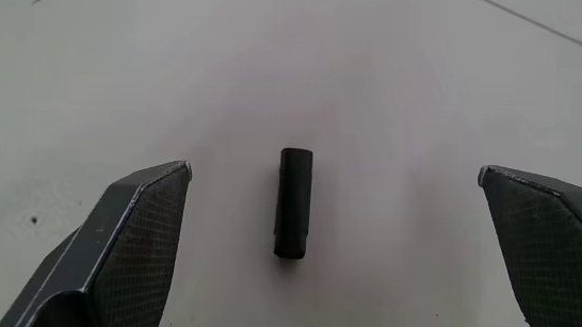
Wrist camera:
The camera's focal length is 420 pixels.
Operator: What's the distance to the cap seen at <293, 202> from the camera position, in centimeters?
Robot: roughly 12.5 cm
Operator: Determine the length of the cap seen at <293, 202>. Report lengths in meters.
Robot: roughly 0.034 m
